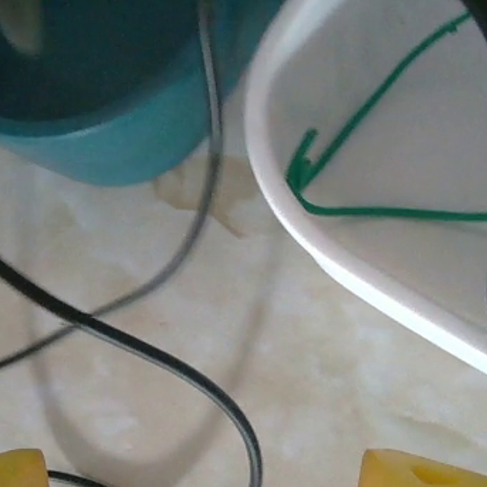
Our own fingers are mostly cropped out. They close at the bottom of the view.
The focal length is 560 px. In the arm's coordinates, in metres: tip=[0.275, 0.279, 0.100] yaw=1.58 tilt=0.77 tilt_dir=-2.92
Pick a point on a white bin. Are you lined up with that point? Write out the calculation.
White bin: at (429, 148)
Spot straight below the gripper: (258, 459)
Error right in the image ≈ 0.064 m
Error up in the image ≈ 0.100 m
Image right, in the arm's axes = (cos(yaw), sin(yaw)) = (cos(1.58), sin(1.58)) = (-0.009, 1.000)
Image up, in the arm's axes = (-sin(yaw), cos(yaw)) = (-1.000, -0.009)
Move = error right × image right + error up × image up = 0.064 × (-0.009, 1.000) + 0.100 × (-1.000, -0.009) = (-0.101, 0.063) m
Target = tip + move = (0.275, 0.279) + (-0.101, 0.063) = (0.174, 0.342) m
Length of the move = √((-0.101)² + 0.063²) = 0.119 m
Lined up (within 0.02 m)? 0.119 ≥ 0.02, so no
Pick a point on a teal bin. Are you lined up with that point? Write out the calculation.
Teal bin: at (107, 111)
Spot straight below the gripper: (258, 459)
Error right in the image ≈ -0.028 m
Error up in the image ≈ 0.087 m
Image right, in the arm's axes = (cos(yaw), sin(yaw)) = (cos(1.58), sin(1.58)) = (-0.009, 1.000)
Image up, in the arm's axes = (-sin(yaw), cos(yaw)) = (-1.000, -0.009)
Move = error right × image right + error up × image up = -0.028 × (-0.009, 1.000) + 0.087 × (-1.000, -0.009) = (-0.087, -0.029) m
Target = tip + move = (0.275, 0.279) + (-0.087, -0.029) = (0.188, 0.250) m
Length of the move = √((-0.087)² + (-0.029)²) = 0.092 m
Lined up (within 0.02 m)? 0.092 ≥ 0.02, so no
